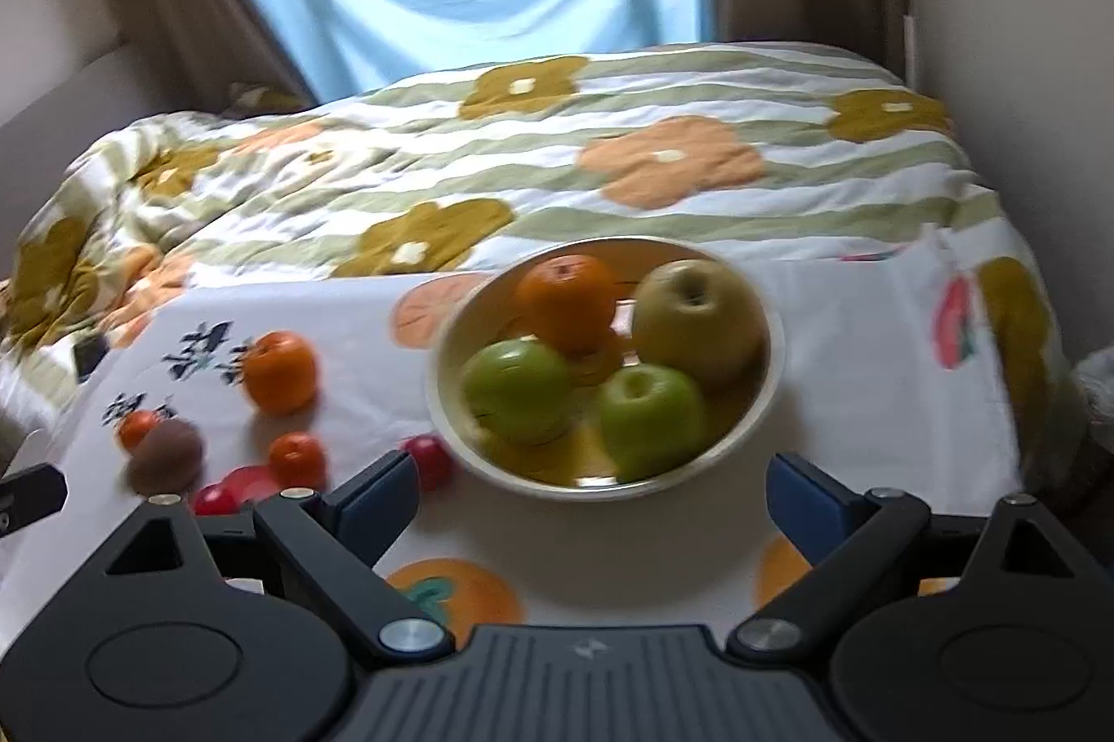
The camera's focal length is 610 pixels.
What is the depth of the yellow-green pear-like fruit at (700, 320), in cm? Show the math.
True size ≈ 7.5 cm
Endpoints: (636, 291), (764, 349)
Size in pixels = √((764 − 636)² + (349 − 291)²) = 141 px
Distance = focal length × true size / size in pixels = 610 × 7.5 / 141 = 32.4 cm
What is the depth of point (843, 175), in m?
0.80
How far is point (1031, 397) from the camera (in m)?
0.51
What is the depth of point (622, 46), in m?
1.57
